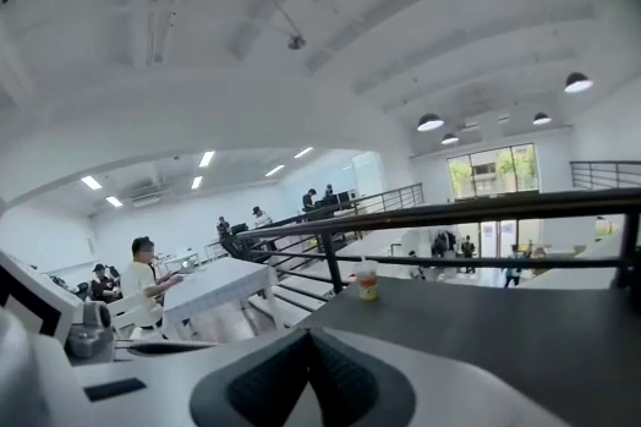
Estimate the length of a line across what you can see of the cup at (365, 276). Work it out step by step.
True span: about 14.0 cm
Endpoints: (365, 261), (365, 300)
Apparent span = 300 - 261 = 39 px
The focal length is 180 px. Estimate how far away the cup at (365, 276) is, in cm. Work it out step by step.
Distance from the camera = focal length * true span / apparent span = 180 * 14.0 / 39 = 64.6 cm
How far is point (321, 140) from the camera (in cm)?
322.5
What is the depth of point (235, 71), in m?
2.086
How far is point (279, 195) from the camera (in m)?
6.331
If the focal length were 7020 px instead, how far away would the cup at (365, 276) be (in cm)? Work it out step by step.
Distance from the camera = focal length * true span / apparent span = 7020 * 14.0 / 39 = 2520.0 cm
